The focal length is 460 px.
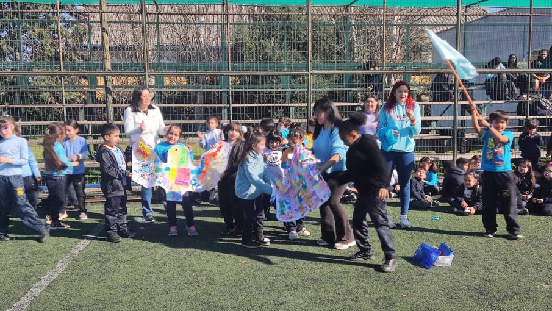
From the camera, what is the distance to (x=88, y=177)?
10572 millimetres

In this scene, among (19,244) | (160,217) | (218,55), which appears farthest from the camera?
(218,55)

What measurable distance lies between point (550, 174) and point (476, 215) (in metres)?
1.46

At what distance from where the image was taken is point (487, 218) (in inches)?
239

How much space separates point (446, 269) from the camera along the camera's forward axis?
487cm

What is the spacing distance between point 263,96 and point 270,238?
5.08 meters

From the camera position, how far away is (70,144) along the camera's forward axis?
7421 mm

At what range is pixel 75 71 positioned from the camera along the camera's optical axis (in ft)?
27.4

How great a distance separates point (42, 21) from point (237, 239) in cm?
772

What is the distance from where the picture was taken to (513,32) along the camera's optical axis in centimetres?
1214

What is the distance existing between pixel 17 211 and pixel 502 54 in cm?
1348

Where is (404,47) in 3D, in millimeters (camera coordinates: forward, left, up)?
(19090, -5382, 4522)

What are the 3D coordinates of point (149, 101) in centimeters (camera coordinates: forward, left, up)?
(681, 188, 80)

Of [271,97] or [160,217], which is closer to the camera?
[160,217]

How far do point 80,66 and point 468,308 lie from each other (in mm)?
9949

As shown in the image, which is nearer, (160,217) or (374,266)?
(374,266)

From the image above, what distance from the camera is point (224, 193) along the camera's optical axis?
6448mm

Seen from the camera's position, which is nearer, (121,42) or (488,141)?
(488,141)

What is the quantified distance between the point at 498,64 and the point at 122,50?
912 cm

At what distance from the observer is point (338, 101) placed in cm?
1138

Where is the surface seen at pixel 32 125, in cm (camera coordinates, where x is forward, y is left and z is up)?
(957, 507, 63)

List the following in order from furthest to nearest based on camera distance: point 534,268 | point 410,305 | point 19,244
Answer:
point 19,244, point 534,268, point 410,305

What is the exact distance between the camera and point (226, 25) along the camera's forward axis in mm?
9720
